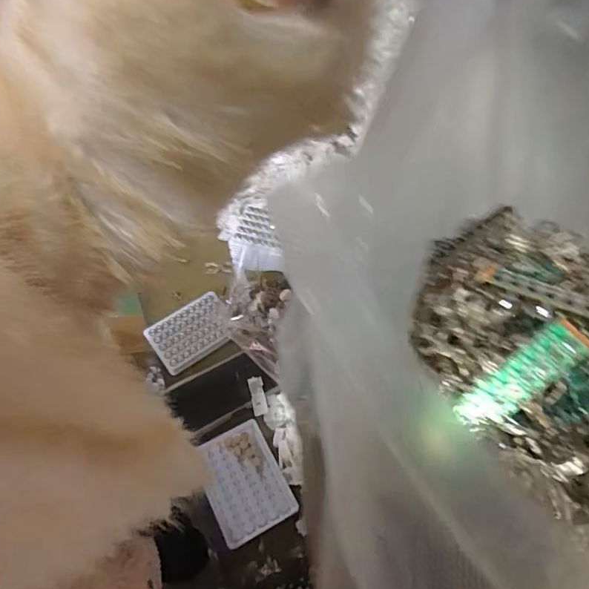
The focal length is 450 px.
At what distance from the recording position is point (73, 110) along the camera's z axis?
0.193 meters

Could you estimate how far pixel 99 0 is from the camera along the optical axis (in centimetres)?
15.7

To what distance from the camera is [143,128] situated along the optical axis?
18.9 cm

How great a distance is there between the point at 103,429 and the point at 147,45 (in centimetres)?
18.4

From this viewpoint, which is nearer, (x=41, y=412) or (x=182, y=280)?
(x=41, y=412)

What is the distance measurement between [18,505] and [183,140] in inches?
6.31

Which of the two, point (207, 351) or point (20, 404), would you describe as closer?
point (20, 404)

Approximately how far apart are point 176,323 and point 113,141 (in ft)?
1.785

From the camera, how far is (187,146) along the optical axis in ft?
0.636

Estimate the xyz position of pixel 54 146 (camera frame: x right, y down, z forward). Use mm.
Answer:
(-109, -67, 206)

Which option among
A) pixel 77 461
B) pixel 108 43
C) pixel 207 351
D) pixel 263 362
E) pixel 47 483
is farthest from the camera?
pixel 207 351

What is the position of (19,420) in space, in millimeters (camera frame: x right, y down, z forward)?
(-112, 51, 183)

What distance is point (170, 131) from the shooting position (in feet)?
0.617

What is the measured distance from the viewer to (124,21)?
15.7 centimetres

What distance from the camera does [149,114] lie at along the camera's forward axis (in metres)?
0.183

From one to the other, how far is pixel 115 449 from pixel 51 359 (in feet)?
0.224

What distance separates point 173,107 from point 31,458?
154 millimetres

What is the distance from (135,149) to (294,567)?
0.538m

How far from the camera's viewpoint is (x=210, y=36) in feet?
0.490

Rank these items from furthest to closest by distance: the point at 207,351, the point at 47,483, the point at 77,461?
the point at 207,351, the point at 77,461, the point at 47,483

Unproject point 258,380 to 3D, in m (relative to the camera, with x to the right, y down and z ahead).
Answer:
(-0.052, 0.126, 0.655)

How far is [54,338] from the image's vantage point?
20.8cm

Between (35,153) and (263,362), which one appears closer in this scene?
(35,153)
